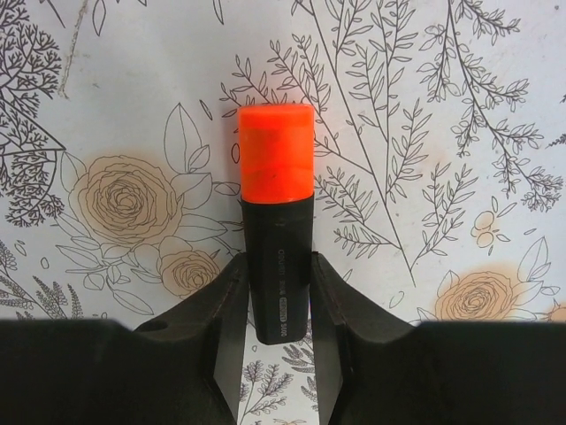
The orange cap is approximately 2.5 centimeters in width.
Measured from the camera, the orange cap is 11.3 centimeters away.
